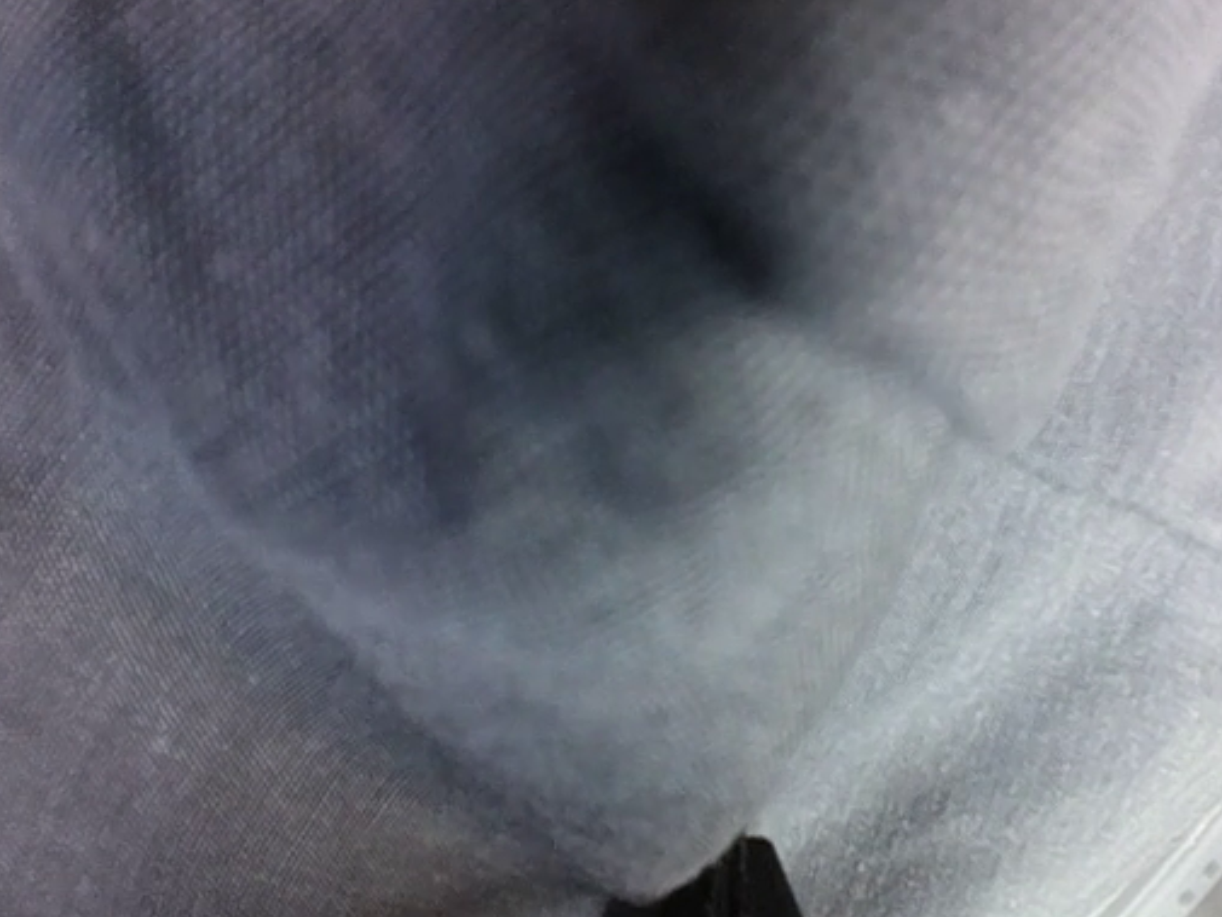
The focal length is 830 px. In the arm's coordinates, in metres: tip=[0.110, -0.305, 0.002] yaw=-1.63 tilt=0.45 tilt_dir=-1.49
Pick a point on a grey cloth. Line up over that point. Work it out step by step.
Grey cloth: at (613, 378)
Going straight down, the gripper lands at: (728, 868)
Offset right in the image ≈ -0.010 m
Offset up in the image ≈ 0.064 m
Image right, in the arm's axes = (cos(yaw), sin(yaw)) = (cos(-1.63), sin(-1.63)) = (-0.059, -0.998)
Image up, in the arm's axes = (-sin(yaw), cos(yaw)) = (0.998, -0.059)
Move = offset right * image right + offset up * image up = -0.010 * (-0.059, -0.998) + 0.064 * (0.998, -0.059) = (0.064, 0.006) m
Target = tip + move = (0.110, -0.305) + (0.064, 0.006) = (0.174, -0.299) m
Length of the move = sqrt(0.064^2 + 0.006^2) = 0.064 m
Already lined up (within 0.02 m)? 0.064 >= 0.02, so no
